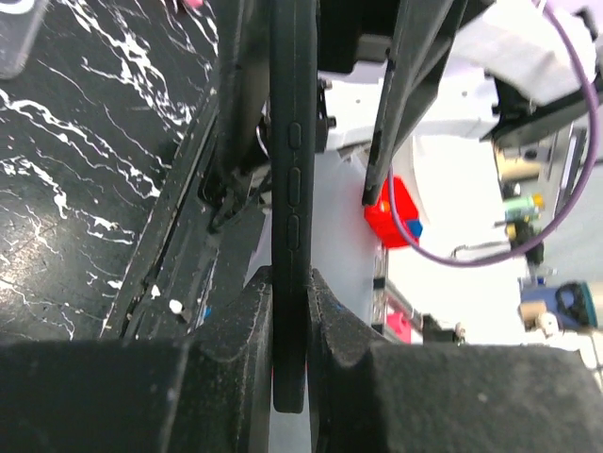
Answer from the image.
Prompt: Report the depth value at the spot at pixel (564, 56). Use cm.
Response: 31.8 centimeters

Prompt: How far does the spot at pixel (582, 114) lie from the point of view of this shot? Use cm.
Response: 36.7 centimeters

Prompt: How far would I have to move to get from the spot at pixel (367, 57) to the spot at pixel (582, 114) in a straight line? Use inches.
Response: 12.8 inches

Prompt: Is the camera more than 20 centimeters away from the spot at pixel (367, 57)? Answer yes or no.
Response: no

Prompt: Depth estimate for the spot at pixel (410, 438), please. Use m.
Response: 0.029 meters

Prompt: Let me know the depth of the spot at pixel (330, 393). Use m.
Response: 0.053 meters

